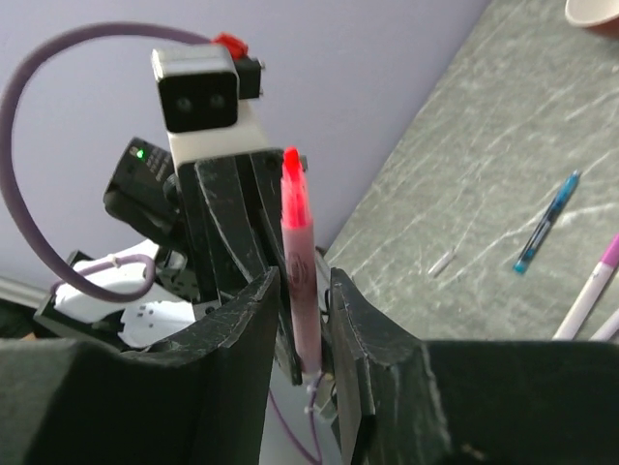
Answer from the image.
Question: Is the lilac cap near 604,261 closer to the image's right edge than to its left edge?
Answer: yes

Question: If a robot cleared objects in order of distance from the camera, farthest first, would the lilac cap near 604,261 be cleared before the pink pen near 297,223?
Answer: yes

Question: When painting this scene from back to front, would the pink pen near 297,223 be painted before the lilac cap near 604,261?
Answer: no

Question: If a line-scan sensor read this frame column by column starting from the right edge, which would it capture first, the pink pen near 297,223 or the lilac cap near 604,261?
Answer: the lilac cap

